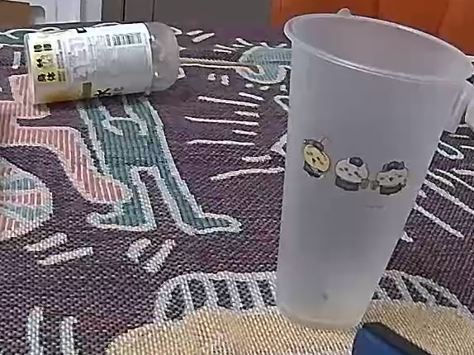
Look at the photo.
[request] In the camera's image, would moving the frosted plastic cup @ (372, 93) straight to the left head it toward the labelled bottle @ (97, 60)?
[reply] Yes.
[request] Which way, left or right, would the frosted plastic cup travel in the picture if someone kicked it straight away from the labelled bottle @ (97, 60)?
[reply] Right.
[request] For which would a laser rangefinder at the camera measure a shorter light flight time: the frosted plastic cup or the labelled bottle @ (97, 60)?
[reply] The frosted plastic cup.
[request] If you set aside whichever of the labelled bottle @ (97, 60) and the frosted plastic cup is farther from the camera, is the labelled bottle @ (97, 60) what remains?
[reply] No.
